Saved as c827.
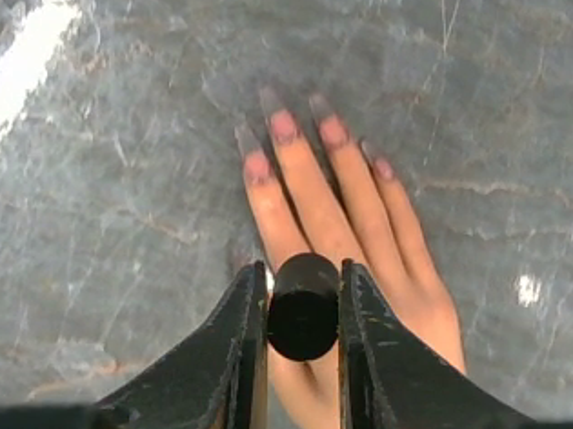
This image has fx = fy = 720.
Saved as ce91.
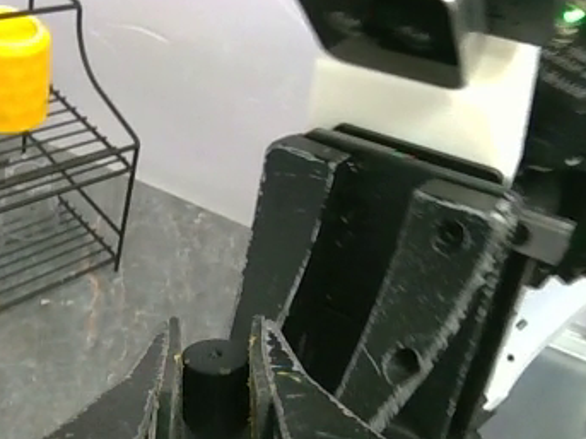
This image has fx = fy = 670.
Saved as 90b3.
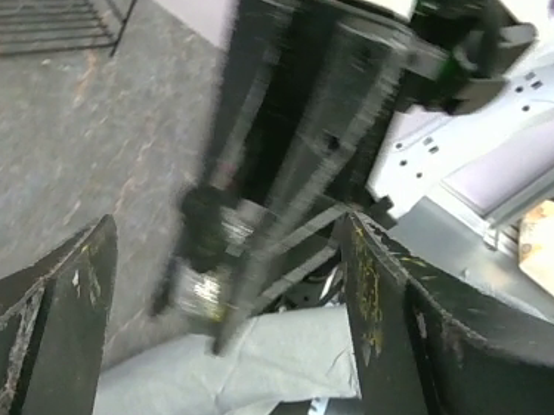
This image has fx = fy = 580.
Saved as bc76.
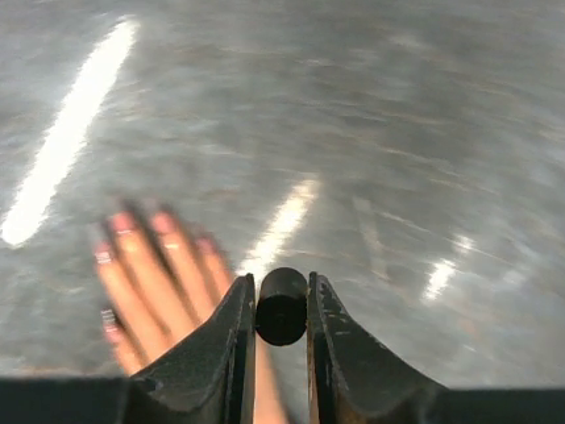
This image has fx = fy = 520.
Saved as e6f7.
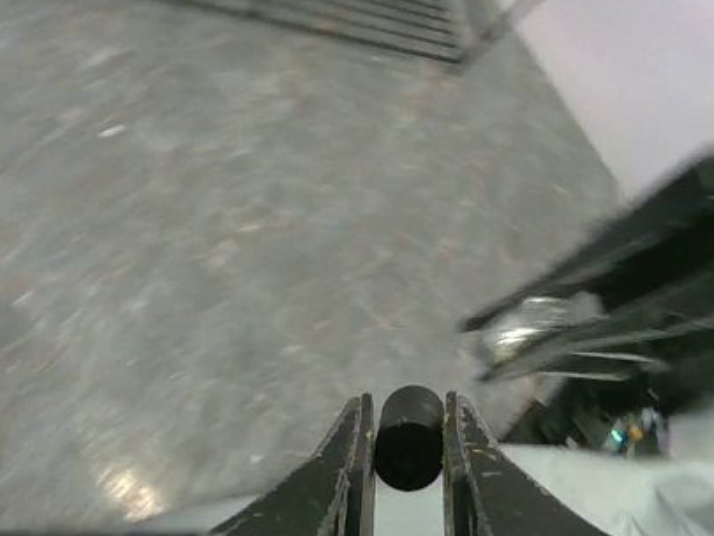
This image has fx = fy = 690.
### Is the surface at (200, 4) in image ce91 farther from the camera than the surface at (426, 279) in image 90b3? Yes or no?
Yes.

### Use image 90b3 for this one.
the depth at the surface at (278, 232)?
20.5 centimeters.

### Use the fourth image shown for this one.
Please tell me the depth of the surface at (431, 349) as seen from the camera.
38.3 centimeters.

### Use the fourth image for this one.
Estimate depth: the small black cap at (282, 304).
14.1 centimeters.

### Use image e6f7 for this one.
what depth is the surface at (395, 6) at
68.2 centimeters.

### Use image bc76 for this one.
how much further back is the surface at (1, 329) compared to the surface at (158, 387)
24.8 centimeters.

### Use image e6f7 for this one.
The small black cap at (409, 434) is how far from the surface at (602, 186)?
70.4 centimeters.

